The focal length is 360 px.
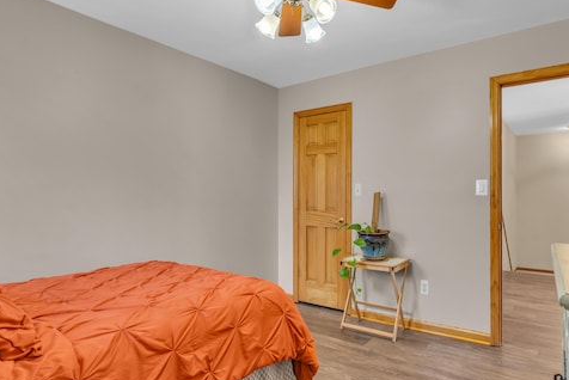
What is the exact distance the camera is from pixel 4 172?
2362mm

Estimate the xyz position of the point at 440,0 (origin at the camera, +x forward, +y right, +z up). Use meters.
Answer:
(2.23, 1.01, 1.23)

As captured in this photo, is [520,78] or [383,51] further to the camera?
[383,51]

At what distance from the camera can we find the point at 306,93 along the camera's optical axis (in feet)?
12.8

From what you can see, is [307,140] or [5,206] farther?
[307,140]

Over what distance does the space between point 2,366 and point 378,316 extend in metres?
2.81

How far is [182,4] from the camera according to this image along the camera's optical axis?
247 centimetres

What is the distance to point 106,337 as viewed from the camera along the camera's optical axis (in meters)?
1.37

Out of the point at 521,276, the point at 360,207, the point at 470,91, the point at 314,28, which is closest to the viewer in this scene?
the point at 314,28

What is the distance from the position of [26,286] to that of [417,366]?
2.43 meters

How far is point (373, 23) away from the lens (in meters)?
2.56

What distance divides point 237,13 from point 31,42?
4.31ft

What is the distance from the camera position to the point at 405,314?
3.10m

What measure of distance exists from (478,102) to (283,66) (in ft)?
5.92

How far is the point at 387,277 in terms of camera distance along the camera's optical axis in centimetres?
326

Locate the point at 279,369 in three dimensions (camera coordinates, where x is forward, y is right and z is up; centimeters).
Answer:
(198, -2, -99)

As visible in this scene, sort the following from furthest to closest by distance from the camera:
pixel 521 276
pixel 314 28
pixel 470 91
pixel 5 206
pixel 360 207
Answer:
pixel 521 276 → pixel 360 207 → pixel 470 91 → pixel 5 206 → pixel 314 28

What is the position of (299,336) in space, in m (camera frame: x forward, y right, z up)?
(1.99, 0.09, -0.81)

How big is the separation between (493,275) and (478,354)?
60 centimetres

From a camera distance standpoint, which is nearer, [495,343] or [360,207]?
[495,343]

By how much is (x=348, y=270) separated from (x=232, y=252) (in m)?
1.19

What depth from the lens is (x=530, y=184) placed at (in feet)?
19.7

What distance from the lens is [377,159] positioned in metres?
3.34
